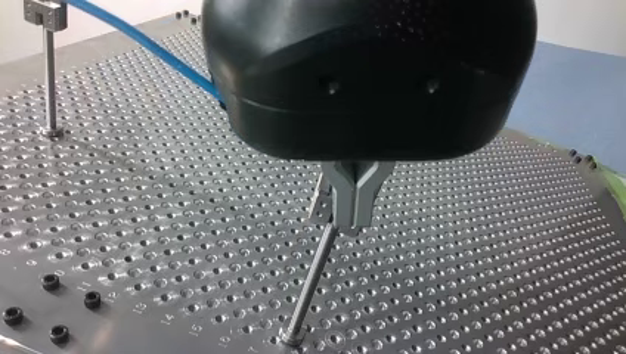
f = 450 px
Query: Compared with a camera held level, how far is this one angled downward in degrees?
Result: 30°
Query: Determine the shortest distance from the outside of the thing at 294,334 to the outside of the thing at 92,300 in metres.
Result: 0.12 m
